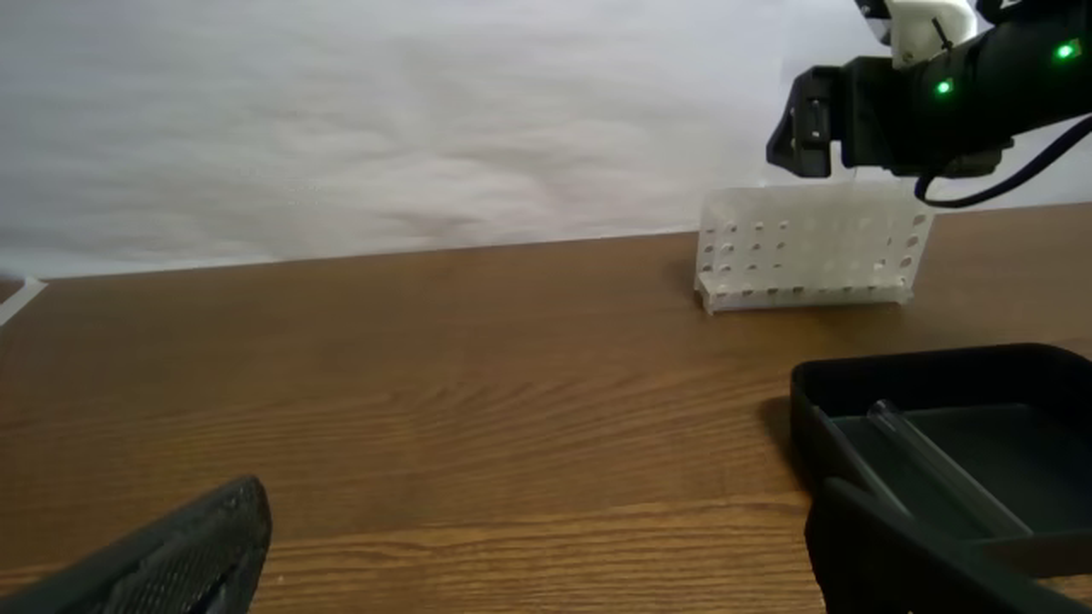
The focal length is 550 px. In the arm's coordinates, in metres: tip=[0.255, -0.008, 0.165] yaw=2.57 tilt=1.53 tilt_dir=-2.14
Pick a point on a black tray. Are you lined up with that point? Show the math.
Black tray: at (995, 401)
Going straight down, the gripper lands: below the picture
Error right in the picture ≈ 0.287 m
Error up in the picture ≈ 0.226 m
Picture right, in the arm's axes = (cos(yaw), sin(yaw)) = (cos(2.57), sin(2.57)) = (-0.841, 0.541)
Picture up, in the arm's axes = (-sin(yaw), cos(yaw)) = (-0.541, -0.841)
Move = error right × picture right + error up × picture up = 0.287 × (-0.841, 0.541) + 0.226 × (-0.541, -0.841) = (-0.364, -0.035) m
Target = tip + move = (0.255, -0.008) + (-0.364, -0.035) = (-0.109, -0.043) m
Length of the move = √((-0.364)² + (-0.035)²) = 0.366 m
Lined up (within 0.02 m)? 0.366 ≥ 0.02, so no
